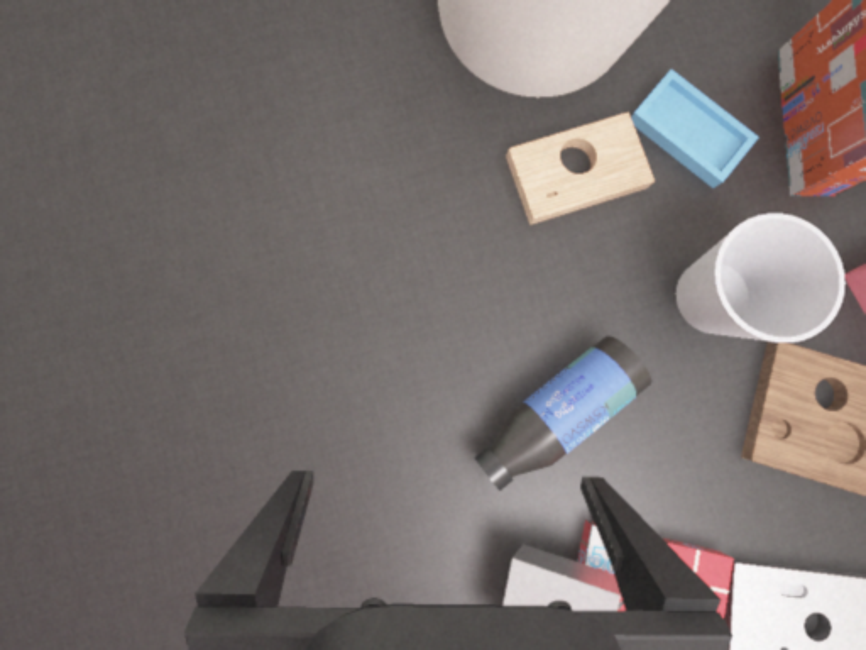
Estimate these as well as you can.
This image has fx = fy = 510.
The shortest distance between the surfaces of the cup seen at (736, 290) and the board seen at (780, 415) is 0.023 m.
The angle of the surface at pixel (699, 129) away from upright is 90°.
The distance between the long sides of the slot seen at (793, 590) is 0.010 m.
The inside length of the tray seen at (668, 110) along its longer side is 0.079 m.
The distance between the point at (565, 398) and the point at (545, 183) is 0.172 m.
